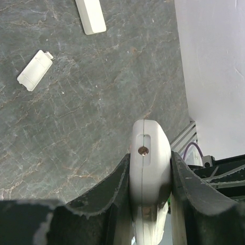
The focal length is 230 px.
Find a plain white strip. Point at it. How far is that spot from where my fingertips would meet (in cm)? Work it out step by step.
Where the fingertips would meet: pixel (151, 156), depth ≈ 14.9 cm
Plain white strip: pixel (91, 15), depth ≈ 36.1 cm
Forward = object depth - fingertip depth = 36.1 - 14.9 = 21.2 cm
Right of the fingertips ≈ -9.8 cm
Down from the fingertips ≈ -19.6 cm
Distance = √(forward² + right² + down²) = √(21.2² + (-9.8)² + (-19.6)²) = 30.5 cm
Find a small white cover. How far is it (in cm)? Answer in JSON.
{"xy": [34, 70], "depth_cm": 30.2}
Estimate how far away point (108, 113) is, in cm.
43.3
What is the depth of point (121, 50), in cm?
45.7
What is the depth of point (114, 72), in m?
0.444
